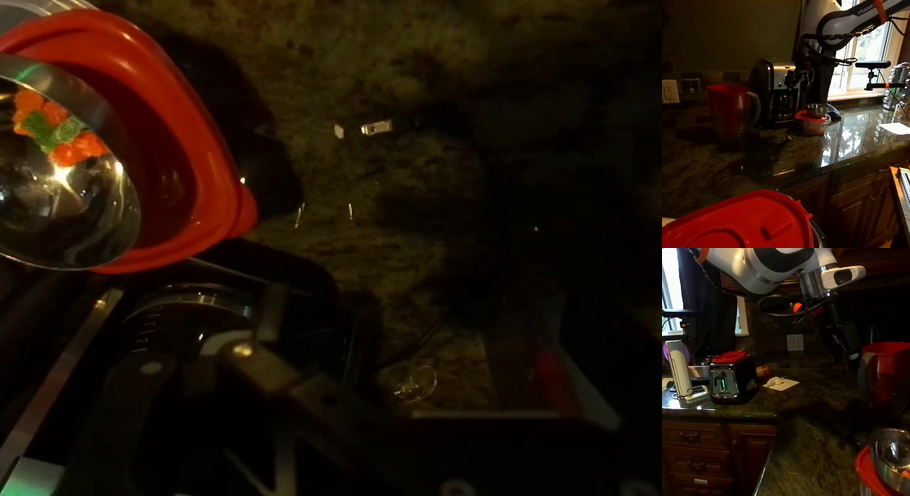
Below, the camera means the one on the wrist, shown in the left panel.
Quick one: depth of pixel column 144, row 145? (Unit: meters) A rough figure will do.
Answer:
The depth is 0.28 m.
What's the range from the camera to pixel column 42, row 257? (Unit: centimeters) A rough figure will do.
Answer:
That's 29 cm.
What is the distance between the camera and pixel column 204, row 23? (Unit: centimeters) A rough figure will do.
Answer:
It's 34 cm away.
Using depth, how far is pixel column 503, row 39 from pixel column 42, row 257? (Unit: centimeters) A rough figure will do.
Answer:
Best guess: 32 cm.
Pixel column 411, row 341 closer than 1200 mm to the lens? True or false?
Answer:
True
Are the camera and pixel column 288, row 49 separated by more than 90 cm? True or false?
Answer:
False
